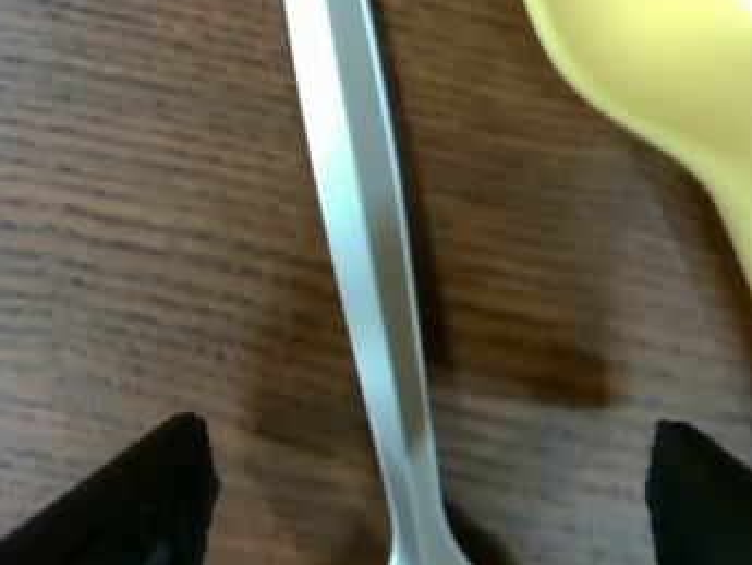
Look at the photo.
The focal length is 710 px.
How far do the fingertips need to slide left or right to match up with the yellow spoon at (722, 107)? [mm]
38 mm to the right

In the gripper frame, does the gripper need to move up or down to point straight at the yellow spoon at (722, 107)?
up

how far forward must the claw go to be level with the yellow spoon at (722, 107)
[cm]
around 1.5 cm

